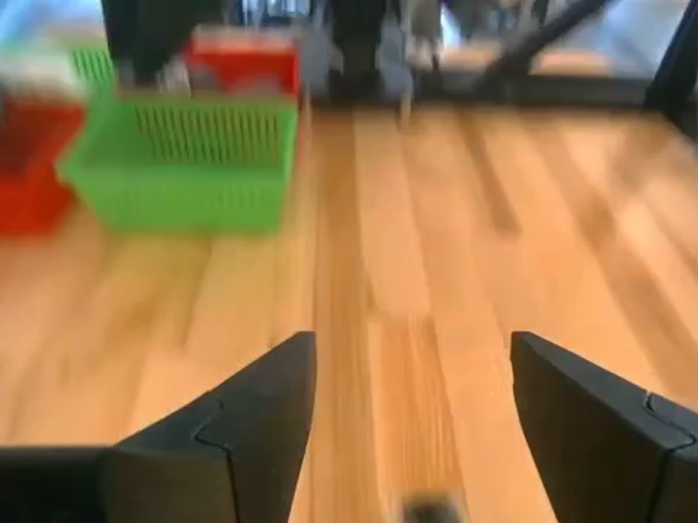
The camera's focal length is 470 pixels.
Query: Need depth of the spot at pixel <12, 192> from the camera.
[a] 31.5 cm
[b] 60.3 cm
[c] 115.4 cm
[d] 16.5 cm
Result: a
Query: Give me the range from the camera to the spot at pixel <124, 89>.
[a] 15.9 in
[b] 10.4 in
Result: a
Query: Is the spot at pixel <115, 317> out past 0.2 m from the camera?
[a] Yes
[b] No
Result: a
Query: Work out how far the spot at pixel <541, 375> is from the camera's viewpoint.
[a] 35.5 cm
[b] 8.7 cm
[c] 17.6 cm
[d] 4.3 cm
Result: b
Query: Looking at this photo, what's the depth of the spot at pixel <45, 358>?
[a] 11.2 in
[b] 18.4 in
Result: a
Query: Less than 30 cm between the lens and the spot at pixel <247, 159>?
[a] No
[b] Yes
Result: a
